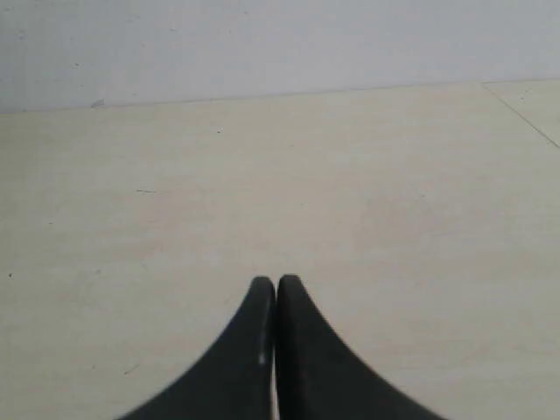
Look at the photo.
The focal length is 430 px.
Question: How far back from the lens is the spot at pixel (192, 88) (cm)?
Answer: 65.4 cm or so.

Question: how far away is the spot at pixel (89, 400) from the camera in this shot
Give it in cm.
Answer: 27.8 cm or so.

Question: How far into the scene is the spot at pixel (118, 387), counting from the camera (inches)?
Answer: The spot at pixel (118, 387) sits about 11.2 in away.

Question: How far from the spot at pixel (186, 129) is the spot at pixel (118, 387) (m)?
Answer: ~0.367 m

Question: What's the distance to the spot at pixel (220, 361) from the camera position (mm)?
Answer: 75 mm, roughly.

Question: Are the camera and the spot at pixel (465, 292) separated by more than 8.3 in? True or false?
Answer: True

